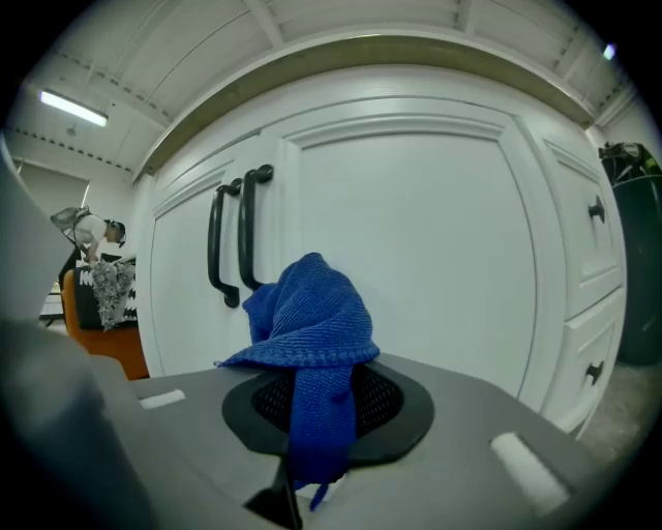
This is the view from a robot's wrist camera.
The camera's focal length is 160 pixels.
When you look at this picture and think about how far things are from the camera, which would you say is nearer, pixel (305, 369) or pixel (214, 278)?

pixel (305, 369)

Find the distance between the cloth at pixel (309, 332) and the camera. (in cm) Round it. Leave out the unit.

7

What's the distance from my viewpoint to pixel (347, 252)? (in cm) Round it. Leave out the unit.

11

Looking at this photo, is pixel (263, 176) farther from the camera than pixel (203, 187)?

No

